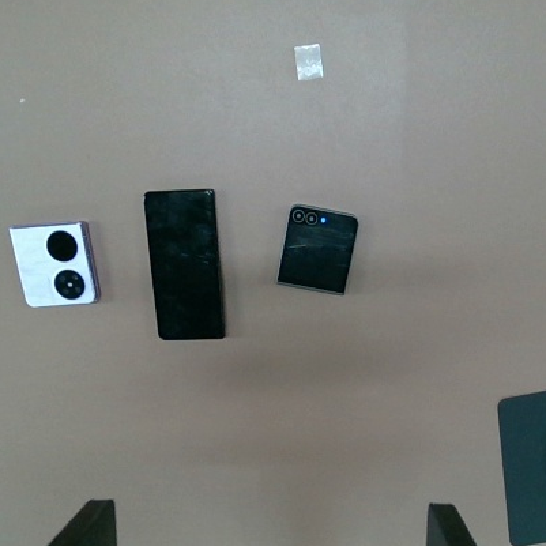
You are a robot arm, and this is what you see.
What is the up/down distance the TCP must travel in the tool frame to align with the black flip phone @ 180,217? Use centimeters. up 12.8
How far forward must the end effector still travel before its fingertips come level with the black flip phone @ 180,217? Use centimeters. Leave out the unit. 37.9
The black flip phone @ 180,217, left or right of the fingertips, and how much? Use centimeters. left 11.7
